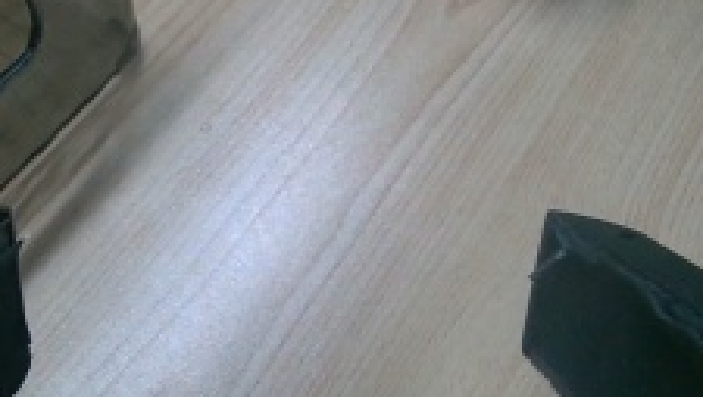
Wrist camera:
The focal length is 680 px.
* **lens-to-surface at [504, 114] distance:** 7.9 inches
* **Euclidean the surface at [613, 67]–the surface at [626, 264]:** 5.4 inches
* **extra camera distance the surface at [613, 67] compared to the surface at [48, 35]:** 2.3 inches
